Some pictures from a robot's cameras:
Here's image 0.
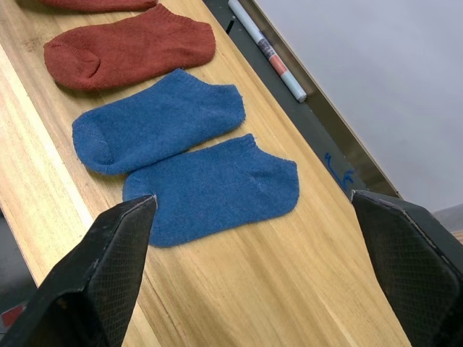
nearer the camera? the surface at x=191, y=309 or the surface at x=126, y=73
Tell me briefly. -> Pretty sure it's the surface at x=191, y=309.
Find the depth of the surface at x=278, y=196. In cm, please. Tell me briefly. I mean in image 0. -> Close to 28.7 cm.
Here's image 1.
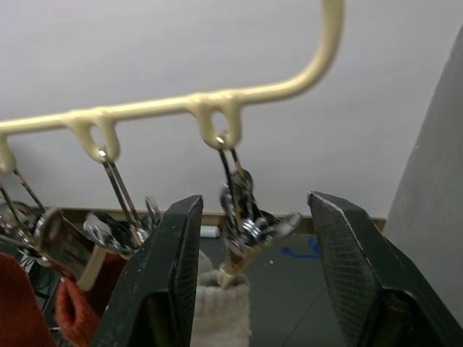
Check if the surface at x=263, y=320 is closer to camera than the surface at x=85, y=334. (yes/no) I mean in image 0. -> no
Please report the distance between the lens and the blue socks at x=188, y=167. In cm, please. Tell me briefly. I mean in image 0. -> Maybe 27.4 cm.
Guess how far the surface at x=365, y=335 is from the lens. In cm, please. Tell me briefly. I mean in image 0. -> 26.2 cm or so.
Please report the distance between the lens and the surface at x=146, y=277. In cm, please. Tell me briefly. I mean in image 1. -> About 6.2 cm from the camera.
